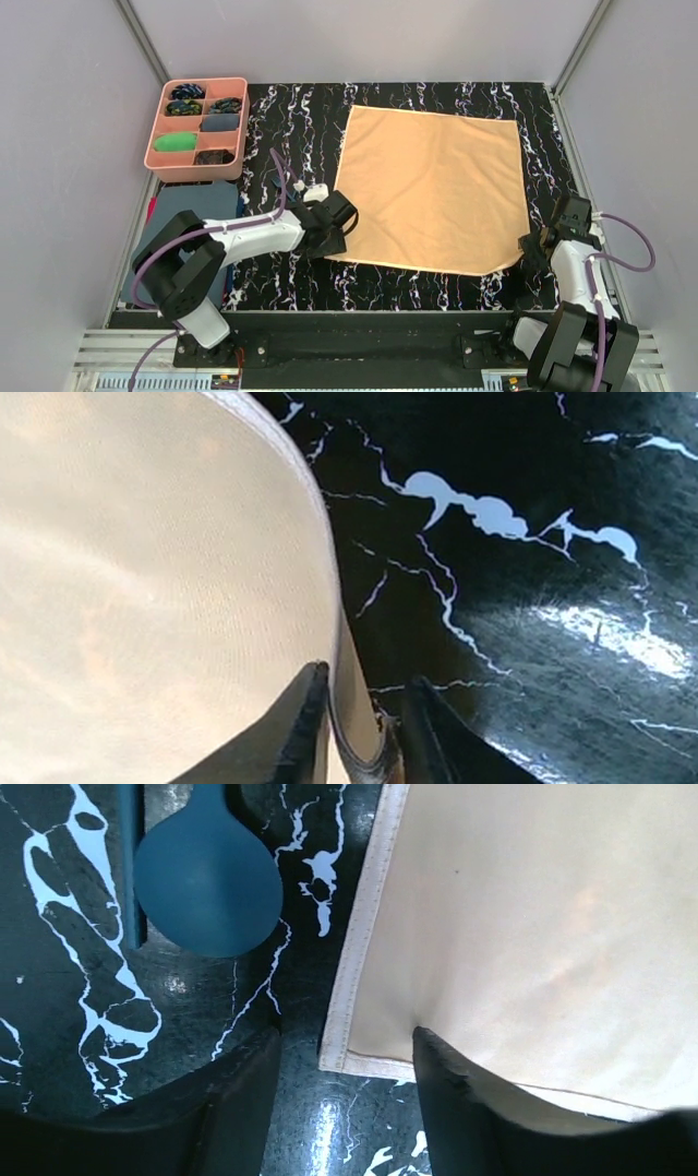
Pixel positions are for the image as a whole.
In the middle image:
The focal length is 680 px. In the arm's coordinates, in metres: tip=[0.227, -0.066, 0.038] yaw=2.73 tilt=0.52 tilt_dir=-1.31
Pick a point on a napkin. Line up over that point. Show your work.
Napkin: pixel (33, 541)
Where the gripper would land: (399, 631)
Gap right in the picture ≈ -0.110 m
Gap up in the picture ≈ 0.012 m
Picture right, in the arm's axes = (cos(yaw), sin(yaw)) = (cos(2.73), sin(2.73)) = (-0.916, 0.400)
Picture up, in the arm's axes = (-sin(yaw), cos(yaw)) = (-0.400, -0.916)
Move = gap right × picture right + gap up × picture up = -0.110 × (-0.916, 0.400) + 0.012 × (-0.400, -0.916) = (0.096, -0.055) m
Goal = tip + move = (0.227, -0.066) + (0.096, -0.055) = (0.323, -0.121) m
Distance to move = √(0.096² + (-0.055)²) = 0.111 m
Already lined up (within 0.02 m)? 0.111 ≥ 0.02, so no
